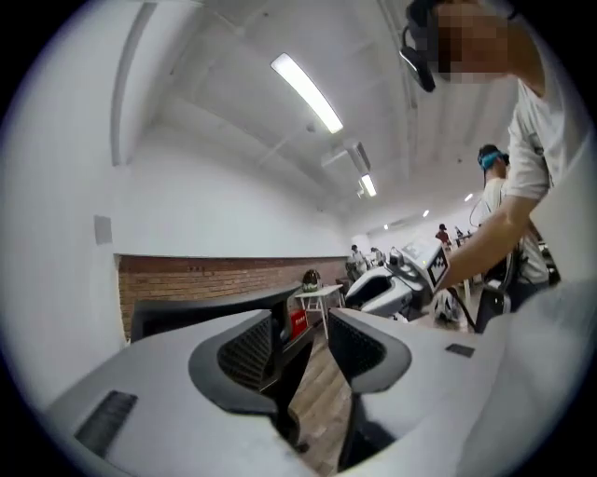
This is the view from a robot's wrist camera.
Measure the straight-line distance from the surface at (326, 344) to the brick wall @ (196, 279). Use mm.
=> 2078 mm
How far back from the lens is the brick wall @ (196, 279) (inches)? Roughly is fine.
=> 53 in
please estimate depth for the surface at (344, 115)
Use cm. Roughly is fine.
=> 207 cm
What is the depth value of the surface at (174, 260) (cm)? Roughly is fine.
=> 122 cm
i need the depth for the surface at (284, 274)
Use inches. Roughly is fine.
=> 100 in
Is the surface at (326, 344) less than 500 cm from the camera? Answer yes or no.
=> Yes
